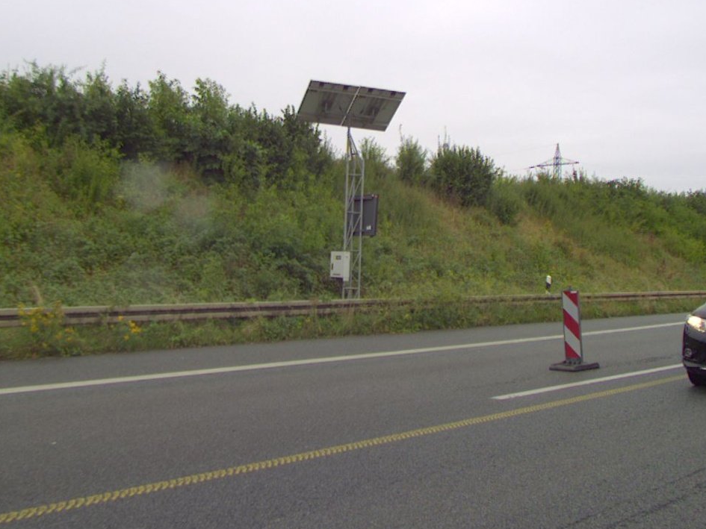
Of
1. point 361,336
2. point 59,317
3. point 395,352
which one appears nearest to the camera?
point 59,317

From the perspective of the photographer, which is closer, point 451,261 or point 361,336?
point 361,336

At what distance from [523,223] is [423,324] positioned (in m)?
19.7

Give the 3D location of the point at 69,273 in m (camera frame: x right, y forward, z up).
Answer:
(-6.54, 16.68, -0.20)

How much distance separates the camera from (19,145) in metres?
19.6

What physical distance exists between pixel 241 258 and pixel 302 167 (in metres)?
7.68

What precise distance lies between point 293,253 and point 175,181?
4.88 m

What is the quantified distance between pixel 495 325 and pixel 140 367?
11.4m

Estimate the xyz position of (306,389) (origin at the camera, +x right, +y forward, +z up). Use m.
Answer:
(-0.57, 8.90, -1.44)

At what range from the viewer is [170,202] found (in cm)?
2296

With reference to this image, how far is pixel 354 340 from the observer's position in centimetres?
1505

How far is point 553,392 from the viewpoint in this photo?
9059 mm

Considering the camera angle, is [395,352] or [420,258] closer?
[395,352]

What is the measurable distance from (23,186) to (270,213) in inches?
291

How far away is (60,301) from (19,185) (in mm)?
7547

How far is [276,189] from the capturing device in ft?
87.1

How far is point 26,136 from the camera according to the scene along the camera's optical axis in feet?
70.4

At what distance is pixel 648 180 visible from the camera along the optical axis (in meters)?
52.6

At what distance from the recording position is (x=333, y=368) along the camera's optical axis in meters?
10.9

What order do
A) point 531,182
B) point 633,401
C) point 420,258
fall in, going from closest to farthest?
point 633,401, point 420,258, point 531,182

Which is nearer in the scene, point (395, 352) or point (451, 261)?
point (395, 352)

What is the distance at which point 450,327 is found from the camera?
18658 mm

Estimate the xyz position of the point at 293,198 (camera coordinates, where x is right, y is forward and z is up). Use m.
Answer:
(-2.22, 27.36, 2.33)
